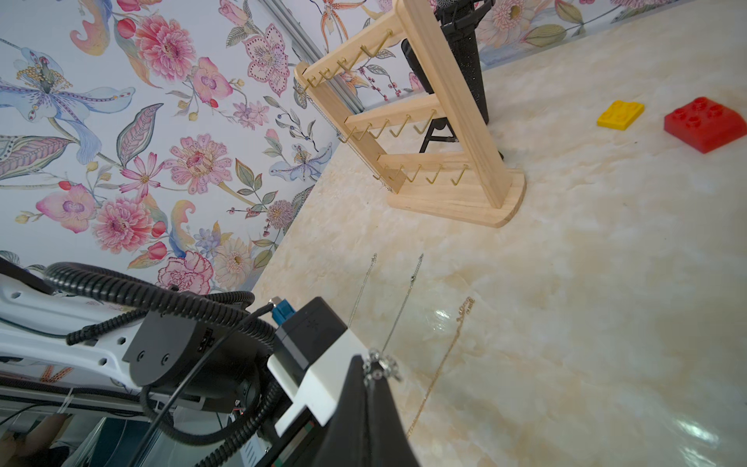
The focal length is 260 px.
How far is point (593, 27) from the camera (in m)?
0.443
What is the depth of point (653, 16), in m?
0.368
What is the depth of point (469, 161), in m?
0.333
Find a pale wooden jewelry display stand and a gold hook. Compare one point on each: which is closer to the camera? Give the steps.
Pale wooden jewelry display stand: at (442, 198), depth ≈ 44.3 cm
Gold hook: at (390, 33), depth ≈ 23.6 cm
Depths: 23.6 < 44.3
Answer: gold hook
